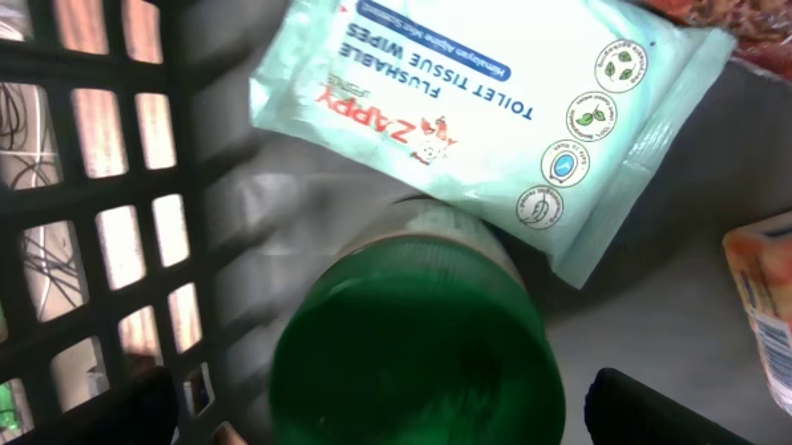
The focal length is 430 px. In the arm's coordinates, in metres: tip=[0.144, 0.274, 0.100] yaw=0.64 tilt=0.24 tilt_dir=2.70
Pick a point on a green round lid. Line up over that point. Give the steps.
Green round lid: at (417, 391)
Going straight down, the gripper lands at: (373, 392)
Error right in the picture ≈ 0.010 m
Error up in the picture ≈ 0.003 m
Picture right, in the arm's axes = (cos(yaw), sin(yaw)) = (cos(0.64), sin(0.64)) = (0.802, 0.597)
Picture up, in the arm's axes = (-sin(yaw), cos(yaw)) = (-0.597, 0.802)
Move = error right × picture right + error up × picture up = 0.010 × (0.802, 0.597) + 0.003 × (-0.597, 0.802) = (0.006, 0.008) m
New position = tip + move = (0.144, 0.274) + (0.006, 0.008) = (0.150, 0.282) m
Distance to move = √(0.006² + 0.008²) = 0.010 m
Already lined up (within 0.02 m)? 0.010 < 0.02, so yes
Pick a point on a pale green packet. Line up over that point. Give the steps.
Pale green packet: at (514, 104)
Going straight down, the gripper lands at: (373, 392)
Error right in the picture ≈ 0.036 m
Error up in the picture ≈ 0.065 m
Picture right, in the arm's axes = (cos(yaw), sin(yaw)) = (cos(0.64), sin(0.64)) = (0.802, 0.597)
Picture up, in the arm's axes = (-sin(yaw), cos(yaw)) = (-0.597, 0.802)
Move = error right × picture right + error up × picture up = 0.036 × (0.802, 0.597) + 0.065 × (-0.597, 0.802) = (-0.010, 0.074) m
New position = tip + move = (0.144, 0.274) + (-0.010, 0.074) = (0.134, 0.348) m
Distance to move = √((-0.010)² + 0.074²) = 0.075 m
Already lined up (within 0.02 m)? 0.075 ≥ 0.02, so no
